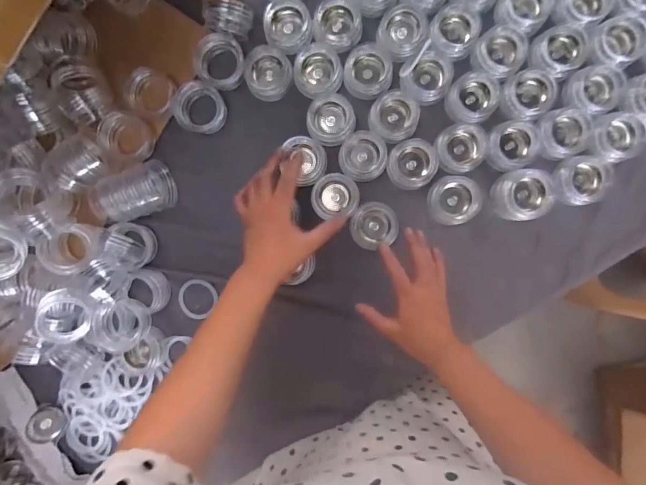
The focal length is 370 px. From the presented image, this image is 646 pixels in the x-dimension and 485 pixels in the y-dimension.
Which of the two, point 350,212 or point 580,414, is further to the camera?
point 580,414

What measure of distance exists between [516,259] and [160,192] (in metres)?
0.49

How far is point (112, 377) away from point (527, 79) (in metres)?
0.69

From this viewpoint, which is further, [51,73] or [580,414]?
[580,414]

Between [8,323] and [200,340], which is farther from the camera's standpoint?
[8,323]

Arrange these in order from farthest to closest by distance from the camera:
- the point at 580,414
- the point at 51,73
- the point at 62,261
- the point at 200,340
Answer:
the point at 580,414, the point at 62,261, the point at 51,73, the point at 200,340

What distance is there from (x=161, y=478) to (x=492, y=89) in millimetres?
537

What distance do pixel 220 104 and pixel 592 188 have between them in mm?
504

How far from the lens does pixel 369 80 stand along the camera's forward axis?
19.58 inches

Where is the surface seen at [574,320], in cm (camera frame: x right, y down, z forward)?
(74.5, 22.9, 111.0)

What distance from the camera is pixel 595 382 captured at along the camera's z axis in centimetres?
111.0

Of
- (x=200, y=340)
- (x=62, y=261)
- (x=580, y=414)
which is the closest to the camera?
(x=200, y=340)

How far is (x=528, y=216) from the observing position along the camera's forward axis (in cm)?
47.3

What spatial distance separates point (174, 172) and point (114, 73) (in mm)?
149

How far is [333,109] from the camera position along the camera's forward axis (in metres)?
0.49

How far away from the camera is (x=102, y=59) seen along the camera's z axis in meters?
0.50

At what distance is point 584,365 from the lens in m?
1.11

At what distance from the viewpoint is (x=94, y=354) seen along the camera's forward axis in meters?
0.53

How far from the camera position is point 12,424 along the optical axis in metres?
0.54

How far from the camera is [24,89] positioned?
454 millimetres

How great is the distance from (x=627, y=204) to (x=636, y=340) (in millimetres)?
777

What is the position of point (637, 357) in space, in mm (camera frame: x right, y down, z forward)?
(864, 316, 1029)

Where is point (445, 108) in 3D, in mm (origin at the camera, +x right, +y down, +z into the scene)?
(163, -179, 494)
